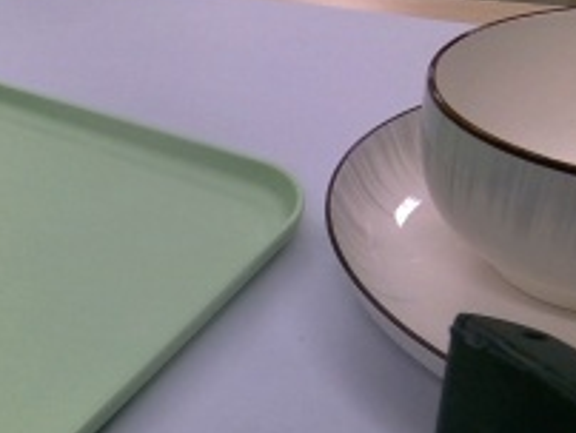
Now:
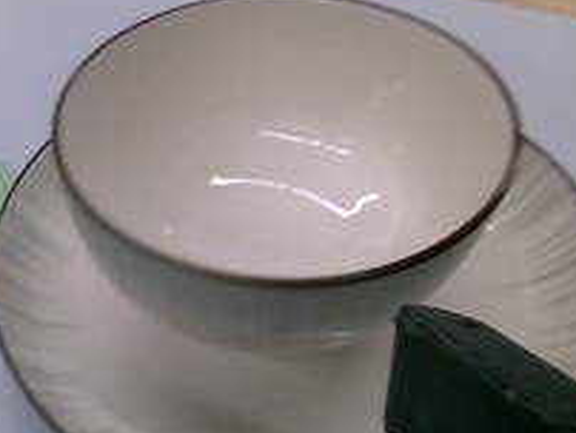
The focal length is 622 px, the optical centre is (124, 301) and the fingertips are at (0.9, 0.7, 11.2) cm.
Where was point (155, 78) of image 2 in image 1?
[496, 72]
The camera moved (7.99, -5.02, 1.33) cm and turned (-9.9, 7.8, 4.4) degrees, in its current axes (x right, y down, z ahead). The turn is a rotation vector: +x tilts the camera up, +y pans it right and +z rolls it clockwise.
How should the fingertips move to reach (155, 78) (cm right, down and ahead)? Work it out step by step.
Same point in image 1: (496, 72)
Lens distortion: small
Without the rotation = (496, 72) rotated by (9.9, -7.8, -4.4) degrees = (392, -64)
Parallax in x = 392 - 155 = 237 px
Pixels from centre = 392 - 124 = 268 px
Depth = (focal length · move right - pixels from centre · move ahead) / parallax = (622 · 7.99 - 268 · 1.33) / 237 = (4969.78 - 356.44) / 237 = 4613.34 / 237 = 19.5 cm
Right of the camera = (x - centre x) · depth / focal length = (155 - 124) · 19.5 / 622 = 1.0 cm
Down from the camera = (y - centre y) · depth / focal length = (78 - 301) · 19.5 / 622 = -7.0 cm
From the fingertips = (right, down, depth) - fingertips = (1.0, -7.0, 19.5) - (0.9, 0.7, 11.2) = (0.1, -7.7, 8.3) cm
Between the fingers? no
